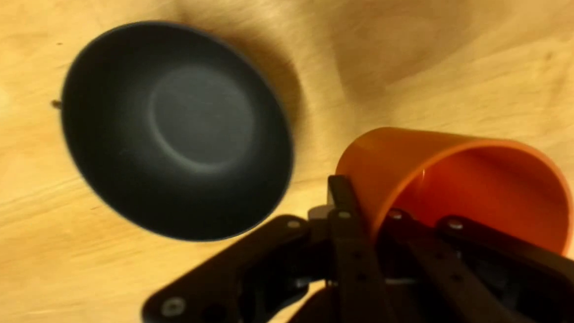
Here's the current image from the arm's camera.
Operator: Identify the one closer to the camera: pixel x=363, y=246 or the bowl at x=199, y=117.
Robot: Pixel x=363, y=246.
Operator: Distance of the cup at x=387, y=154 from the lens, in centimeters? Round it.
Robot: 15 centimeters.
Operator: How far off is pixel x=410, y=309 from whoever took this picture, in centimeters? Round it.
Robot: 9 centimeters.
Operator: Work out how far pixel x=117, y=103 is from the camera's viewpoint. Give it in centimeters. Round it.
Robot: 30 centimeters.
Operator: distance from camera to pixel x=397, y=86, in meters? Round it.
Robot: 0.29 meters.
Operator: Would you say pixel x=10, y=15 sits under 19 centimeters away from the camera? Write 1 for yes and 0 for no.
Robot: 0
